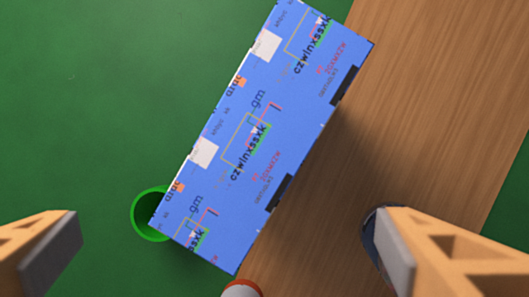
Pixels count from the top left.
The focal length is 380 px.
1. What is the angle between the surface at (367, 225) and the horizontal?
~90°
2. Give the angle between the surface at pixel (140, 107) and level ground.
~0°
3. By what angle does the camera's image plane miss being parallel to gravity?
~85°
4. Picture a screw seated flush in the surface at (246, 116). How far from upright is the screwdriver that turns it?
~0°
